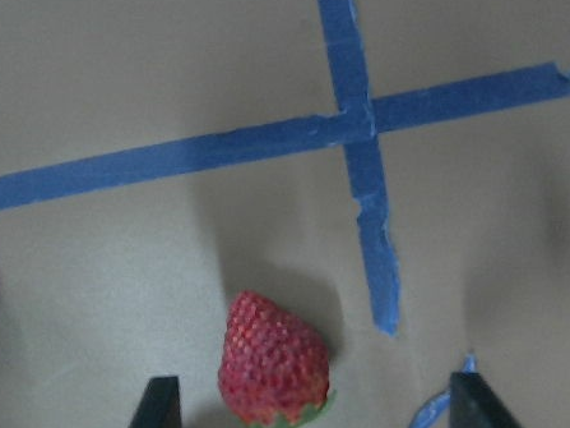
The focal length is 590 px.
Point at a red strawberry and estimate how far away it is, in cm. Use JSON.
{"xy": [273, 373], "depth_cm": 15.4}
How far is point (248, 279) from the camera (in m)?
0.175
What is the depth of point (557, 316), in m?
0.169
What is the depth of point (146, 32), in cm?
16.3
